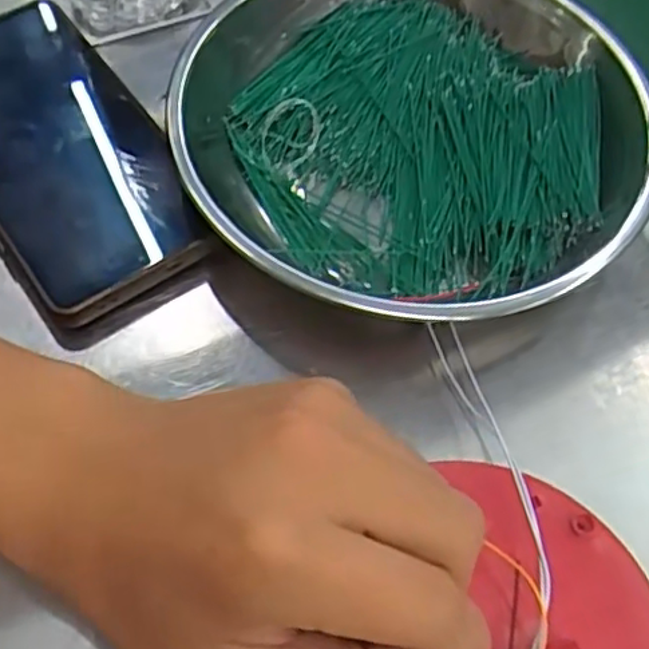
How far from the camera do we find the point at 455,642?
7.10 inches

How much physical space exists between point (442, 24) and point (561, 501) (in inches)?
8.62

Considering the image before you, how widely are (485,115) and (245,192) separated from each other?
10.6cm

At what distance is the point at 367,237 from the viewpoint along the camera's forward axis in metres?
0.304

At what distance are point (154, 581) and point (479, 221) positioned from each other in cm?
18.6

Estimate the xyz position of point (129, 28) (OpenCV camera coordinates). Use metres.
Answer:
(-0.095, -0.143, 0.363)

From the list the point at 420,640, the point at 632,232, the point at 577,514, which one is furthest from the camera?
the point at 632,232

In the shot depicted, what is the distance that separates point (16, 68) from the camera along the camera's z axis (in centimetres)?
32.9

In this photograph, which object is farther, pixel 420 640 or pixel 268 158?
pixel 268 158

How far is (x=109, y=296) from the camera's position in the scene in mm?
275

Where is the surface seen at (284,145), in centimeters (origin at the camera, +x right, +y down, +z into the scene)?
(-1.7, -7.6, 32.0)

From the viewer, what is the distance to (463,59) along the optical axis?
0.335m

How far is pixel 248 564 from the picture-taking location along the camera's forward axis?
0.161m

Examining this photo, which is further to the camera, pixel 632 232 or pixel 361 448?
pixel 632 232

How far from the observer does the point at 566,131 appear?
1.035 feet

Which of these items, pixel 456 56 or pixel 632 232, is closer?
pixel 632 232

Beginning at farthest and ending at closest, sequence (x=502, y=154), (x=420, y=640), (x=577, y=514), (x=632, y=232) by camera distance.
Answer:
(x=502, y=154) → (x=632, y=232) → (x=577, y=514) → (x=420, y=640)

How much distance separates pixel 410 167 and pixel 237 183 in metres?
0.073

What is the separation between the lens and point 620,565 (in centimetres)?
24.5

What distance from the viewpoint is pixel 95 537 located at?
190 millimetres

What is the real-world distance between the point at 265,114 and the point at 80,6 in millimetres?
120

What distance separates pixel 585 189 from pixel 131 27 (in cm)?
22.6

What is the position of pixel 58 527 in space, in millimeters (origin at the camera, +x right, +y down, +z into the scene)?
(-71, 54, 199)
